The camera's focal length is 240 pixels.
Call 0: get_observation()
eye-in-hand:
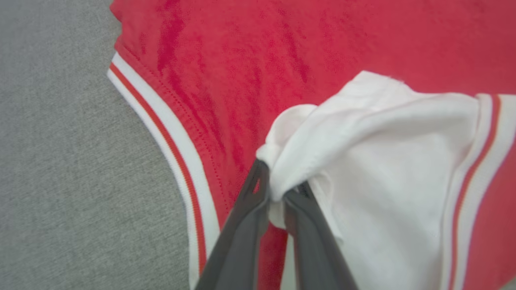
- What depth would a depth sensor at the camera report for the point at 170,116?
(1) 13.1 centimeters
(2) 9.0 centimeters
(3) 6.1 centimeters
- 1
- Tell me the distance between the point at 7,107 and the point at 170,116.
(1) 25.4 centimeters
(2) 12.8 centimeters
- 2
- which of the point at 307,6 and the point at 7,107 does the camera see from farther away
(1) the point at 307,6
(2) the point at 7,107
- 2
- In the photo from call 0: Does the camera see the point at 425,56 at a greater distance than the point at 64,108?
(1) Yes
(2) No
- 2
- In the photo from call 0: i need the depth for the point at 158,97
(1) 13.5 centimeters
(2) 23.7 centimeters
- 1
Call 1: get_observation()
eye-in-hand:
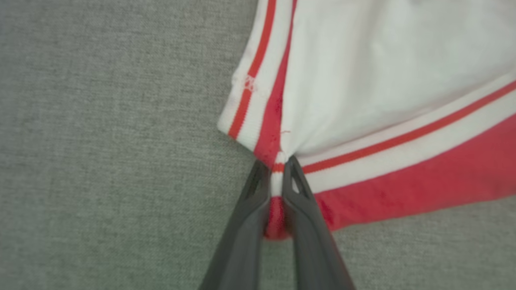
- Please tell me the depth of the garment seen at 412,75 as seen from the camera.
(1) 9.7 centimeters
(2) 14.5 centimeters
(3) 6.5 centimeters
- 1
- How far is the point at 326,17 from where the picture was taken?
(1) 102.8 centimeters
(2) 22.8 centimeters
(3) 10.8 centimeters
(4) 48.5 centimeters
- 3
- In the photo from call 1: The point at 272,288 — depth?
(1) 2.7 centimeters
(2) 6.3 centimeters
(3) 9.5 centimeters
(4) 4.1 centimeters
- 3
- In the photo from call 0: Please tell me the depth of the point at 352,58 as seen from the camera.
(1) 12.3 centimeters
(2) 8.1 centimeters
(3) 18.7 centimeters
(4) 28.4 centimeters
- 1
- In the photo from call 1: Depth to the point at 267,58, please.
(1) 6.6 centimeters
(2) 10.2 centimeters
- 2
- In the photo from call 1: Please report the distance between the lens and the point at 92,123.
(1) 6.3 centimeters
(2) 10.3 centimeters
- 2
